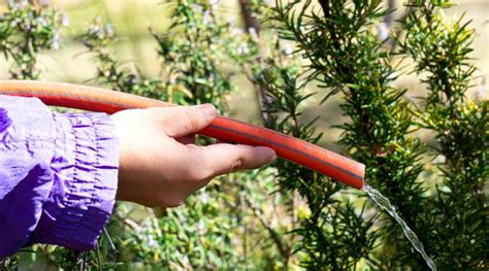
Operator: What's the depth of the jacket cuff in this frame? A rough figure will do.
Robot: About 1.03 m.
Operator: How long is the jacket cuff, as best you can tell? A rough figure will do.
Robot: About 0.10 m.
